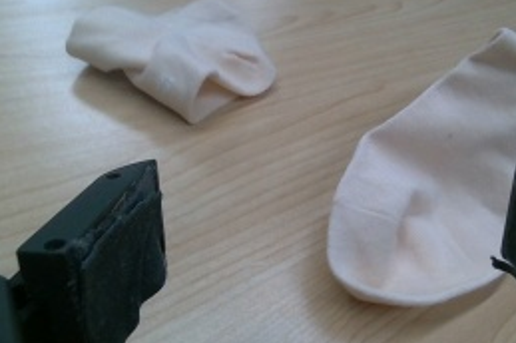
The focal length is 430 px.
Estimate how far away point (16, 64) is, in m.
0.215
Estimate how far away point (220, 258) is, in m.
0.160
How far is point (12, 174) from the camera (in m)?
0.168
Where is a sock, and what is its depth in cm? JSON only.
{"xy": [190, 54], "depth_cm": 20.4}
